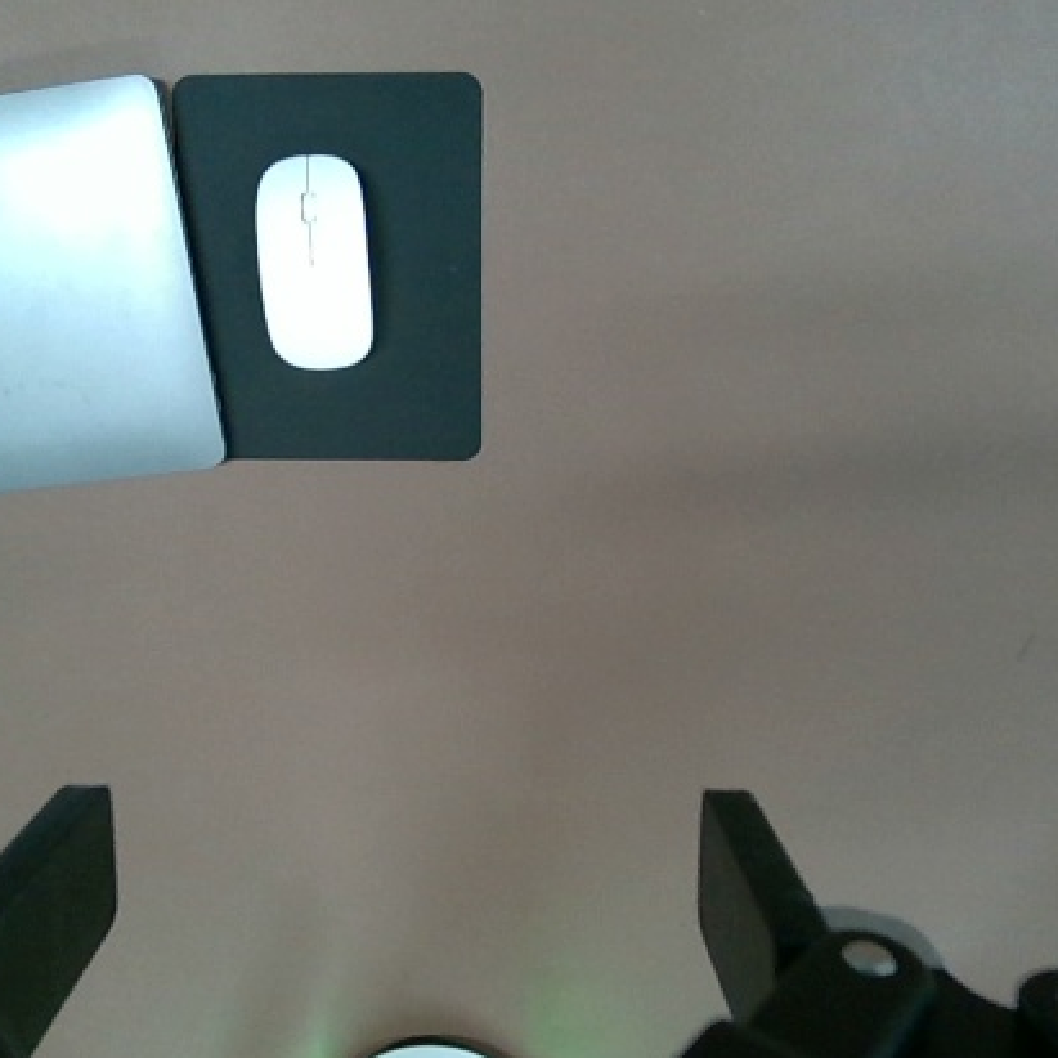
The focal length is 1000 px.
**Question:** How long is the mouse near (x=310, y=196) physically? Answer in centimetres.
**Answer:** 11.4

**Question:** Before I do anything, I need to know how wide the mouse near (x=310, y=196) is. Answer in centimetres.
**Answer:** 5.9

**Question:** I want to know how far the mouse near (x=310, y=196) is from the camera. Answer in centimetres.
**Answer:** 52.9

